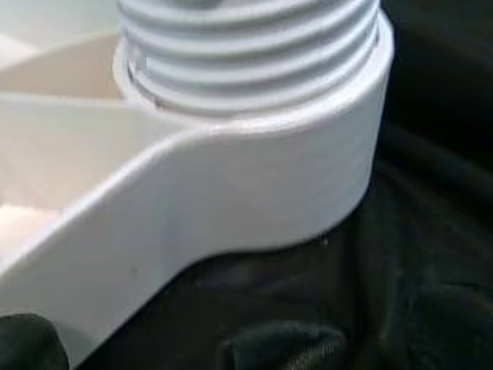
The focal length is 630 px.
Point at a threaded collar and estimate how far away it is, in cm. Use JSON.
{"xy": [248, 17], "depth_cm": 9.3}
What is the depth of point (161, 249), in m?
0.12
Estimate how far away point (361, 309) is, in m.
0.12
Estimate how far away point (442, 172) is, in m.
0.14
